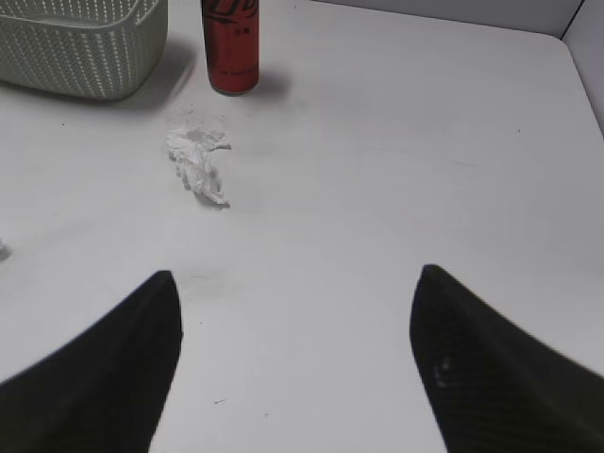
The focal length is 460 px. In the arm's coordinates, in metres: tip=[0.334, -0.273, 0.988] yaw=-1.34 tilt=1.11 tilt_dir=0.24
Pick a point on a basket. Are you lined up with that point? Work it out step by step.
Basket: pixel (92, 49)
Spot straight below the gripper: below the picture
Error right in the picture ≈ -0.173 m
Error up in the picture ≈ 0.306 m
Picture right, in the arm's axes = (cos(yaw), sin(yaw)) = (cos(-1.34), sin(-1.34)) = (0.229, -0.973)
Picture up, in the arm's axes = (-sin(yaw), cos(yaw)) = (0.973, 0.229)
Move = error right × picture right + error up × picture up = -0.173 × (0.229, -0.973) + 0.306 × (0.973, 0.229) = (0.258, 0.238) m
Target = tip + move = (0.334, -0.273) + (0.258, 0.238) = (0.592, -0.035) m
Distance to move = √(0.258² + 0.238²) = 0.351 m
Lined up (within 0.02 m)? 0.351 ≥ 0.02, so no
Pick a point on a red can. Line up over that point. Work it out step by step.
Red can: pixel (231, 23)
Spot straight below the gripper: below the picture
Error right in the picture ≈ -0.057 m
Error up in the picture ≈ 0.343 m
Picture right, in the arm's axes = (cos(yaw), sin(yaw)) = (cos(-1.34), sin(-1.34)) = (0.229, -0.973)
Picture up, in the arm's axes = (-sin(yaw), cos(yaw)) = (0.973, 0.229)
Move = error right × picture right + error up × picture up = -0.057 × (0.229, -0.973) + 0.343 × (0.973, 0.229) = (0.321, 0.134) m
Target = tip + move = (0.334, -0.273) + (0.321, 0.134) = (0.655, -0.139) m
Distance to move = √(0.321² + 0.134²) = 0.348 m
Lined up before the move (within 0.02 m)? 0.348 ≥ 0.02, so no
